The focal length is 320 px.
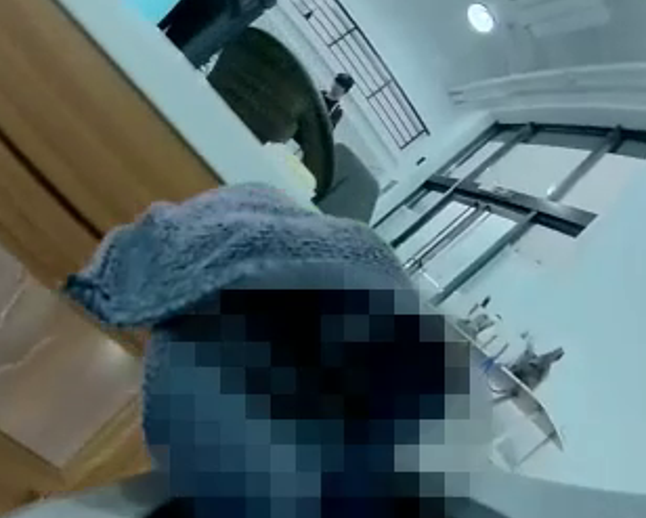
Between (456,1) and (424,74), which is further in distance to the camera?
(424,74)

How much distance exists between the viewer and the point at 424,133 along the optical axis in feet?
20.050

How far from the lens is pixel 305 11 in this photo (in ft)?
16.445

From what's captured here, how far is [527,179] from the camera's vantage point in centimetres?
394.3

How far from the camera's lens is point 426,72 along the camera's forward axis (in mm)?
5657

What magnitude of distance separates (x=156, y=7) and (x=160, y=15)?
0.018 m

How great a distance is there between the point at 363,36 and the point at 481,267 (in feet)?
15.673

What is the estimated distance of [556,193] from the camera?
11.239 ft

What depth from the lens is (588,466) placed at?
1308 millimetres

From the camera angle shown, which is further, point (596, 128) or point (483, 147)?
point (483, 147)

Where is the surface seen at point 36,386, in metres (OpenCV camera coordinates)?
(-0.224, 0.096, 0.184)

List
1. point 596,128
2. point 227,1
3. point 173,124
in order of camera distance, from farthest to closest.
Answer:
point 596,128 → point 227,1 → point 173,124

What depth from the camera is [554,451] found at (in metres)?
1.451

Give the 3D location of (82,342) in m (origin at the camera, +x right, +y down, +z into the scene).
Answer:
(-0.166, 0.056, 0.182)

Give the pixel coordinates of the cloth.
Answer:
[246,244]

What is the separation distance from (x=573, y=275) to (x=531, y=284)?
1.207 ft

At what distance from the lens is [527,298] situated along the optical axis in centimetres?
244.7

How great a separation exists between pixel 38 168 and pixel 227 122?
11.2 centimetres
